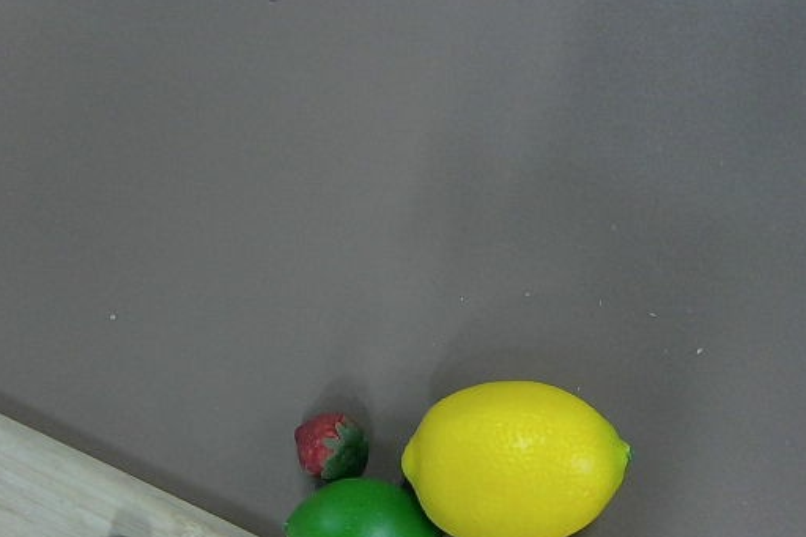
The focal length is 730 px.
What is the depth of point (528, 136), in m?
0.341
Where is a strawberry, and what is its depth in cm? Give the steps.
Location: (331, 448)
Opposite edges: (297, 454), (368, 438)
Apparent span = sqrt((368 - 297)**2 + (454 - 438)**2) = 73 px
Actual span ~ 3.3 cm
Distance = focal length * actual span / apparent span = 730 * 3.3 / 73 = 33.0 cm
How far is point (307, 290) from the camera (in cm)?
36.7
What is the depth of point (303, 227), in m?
0.369
